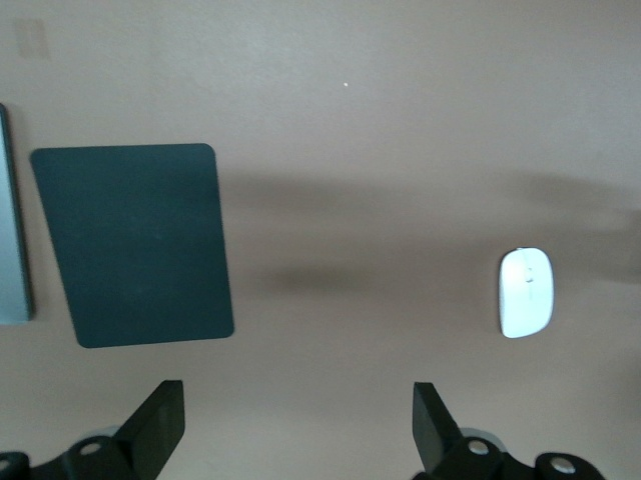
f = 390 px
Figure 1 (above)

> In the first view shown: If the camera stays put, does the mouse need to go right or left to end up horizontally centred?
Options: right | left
left
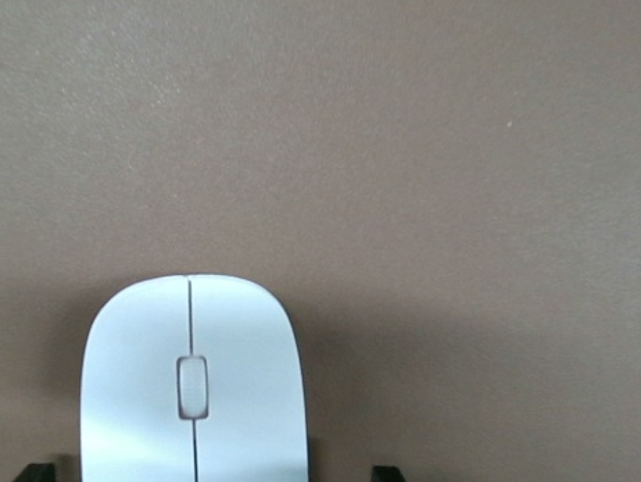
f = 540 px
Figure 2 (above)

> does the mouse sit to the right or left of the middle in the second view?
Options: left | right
left
